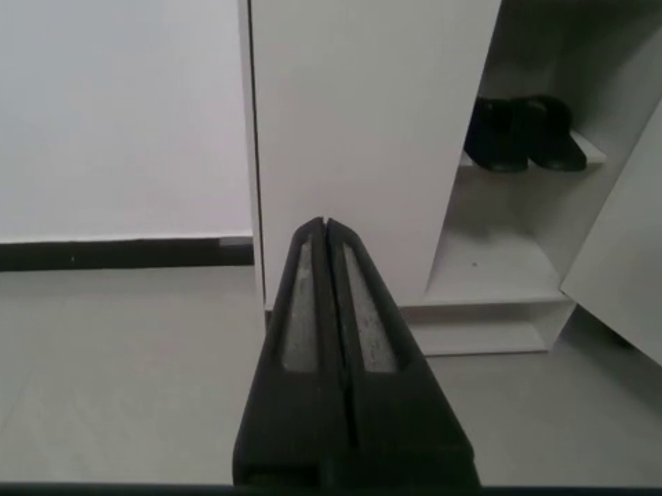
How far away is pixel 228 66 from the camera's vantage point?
2.221ft

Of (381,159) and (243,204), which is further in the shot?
(243,204)

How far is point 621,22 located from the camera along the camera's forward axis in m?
0.608

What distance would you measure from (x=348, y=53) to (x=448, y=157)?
174 mm

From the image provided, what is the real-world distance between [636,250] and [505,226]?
0.253 meters

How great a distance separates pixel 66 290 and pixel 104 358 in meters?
0.190

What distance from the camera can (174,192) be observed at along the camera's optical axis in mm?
796

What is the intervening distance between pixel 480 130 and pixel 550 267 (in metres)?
0.275

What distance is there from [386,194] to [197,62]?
361 mm

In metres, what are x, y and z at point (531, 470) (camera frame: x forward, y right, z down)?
(0.661, 0.282, 0.315)

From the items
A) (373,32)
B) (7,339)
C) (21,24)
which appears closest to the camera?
(373,32)

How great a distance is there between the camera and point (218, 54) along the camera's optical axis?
66.4 centimetres

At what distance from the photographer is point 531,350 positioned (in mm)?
809

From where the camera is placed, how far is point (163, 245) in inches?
33.58

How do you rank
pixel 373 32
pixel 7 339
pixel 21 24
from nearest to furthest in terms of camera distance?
pixel 373 32 < pixel 21 24 < pixel 7 339

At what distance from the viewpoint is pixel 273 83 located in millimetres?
443

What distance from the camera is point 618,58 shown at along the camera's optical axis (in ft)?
2.020

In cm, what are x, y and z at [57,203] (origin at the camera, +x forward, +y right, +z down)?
(77.8, -49.8, -8.2)

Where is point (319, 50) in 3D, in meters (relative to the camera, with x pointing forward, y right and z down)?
(0.432, -0.012, -0.188)

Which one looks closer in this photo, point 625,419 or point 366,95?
point 366,95

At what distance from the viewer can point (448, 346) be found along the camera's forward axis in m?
0.784

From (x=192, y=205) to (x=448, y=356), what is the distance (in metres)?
0.529
